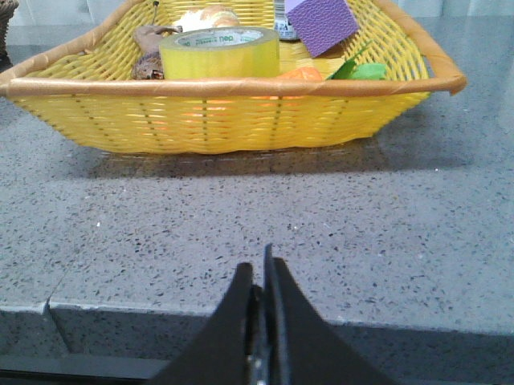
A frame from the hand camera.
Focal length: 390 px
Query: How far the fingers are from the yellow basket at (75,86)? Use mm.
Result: around 190 mm
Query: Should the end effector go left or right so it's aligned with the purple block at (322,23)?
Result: right
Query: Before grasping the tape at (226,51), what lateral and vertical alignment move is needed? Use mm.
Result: left by 27 mm, up by 58 mm
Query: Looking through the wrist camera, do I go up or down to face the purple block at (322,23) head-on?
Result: up
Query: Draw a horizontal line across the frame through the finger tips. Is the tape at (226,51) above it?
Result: yes
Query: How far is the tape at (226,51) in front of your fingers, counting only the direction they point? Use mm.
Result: around 230 mm
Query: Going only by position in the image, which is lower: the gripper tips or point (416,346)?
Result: point (416,346)
